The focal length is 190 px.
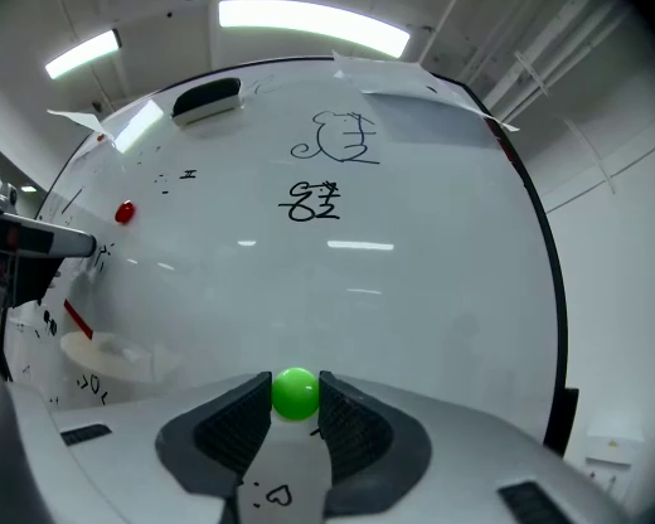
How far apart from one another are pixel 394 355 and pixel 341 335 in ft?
0.124

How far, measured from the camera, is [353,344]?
0.117 m

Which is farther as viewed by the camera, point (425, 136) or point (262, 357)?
point (425, 136)

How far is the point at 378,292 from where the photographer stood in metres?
0.130

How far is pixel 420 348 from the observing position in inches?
4.63

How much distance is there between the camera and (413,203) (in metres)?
0.160

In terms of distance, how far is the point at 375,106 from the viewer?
0.222 m

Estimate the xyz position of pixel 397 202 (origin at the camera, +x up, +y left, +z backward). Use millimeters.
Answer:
(51, -60, -160)

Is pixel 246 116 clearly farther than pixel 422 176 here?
Yes

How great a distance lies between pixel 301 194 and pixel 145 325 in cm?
17.7

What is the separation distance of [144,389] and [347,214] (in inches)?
8.75

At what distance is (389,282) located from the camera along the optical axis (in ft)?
0.437

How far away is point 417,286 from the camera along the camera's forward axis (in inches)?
5.24

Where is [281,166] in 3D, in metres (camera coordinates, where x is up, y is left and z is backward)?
(0.093, 0.042, -0.172)

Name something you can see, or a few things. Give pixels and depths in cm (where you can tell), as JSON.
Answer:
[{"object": "eraser", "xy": [208, 100]}, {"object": "black squiggle", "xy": [313, 202], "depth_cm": 15.6}, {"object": "magnet", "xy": [296, 392], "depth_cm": 9.7}]

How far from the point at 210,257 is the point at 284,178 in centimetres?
9.6

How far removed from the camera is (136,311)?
11.4cm

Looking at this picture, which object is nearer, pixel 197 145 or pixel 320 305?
pixel 320 305
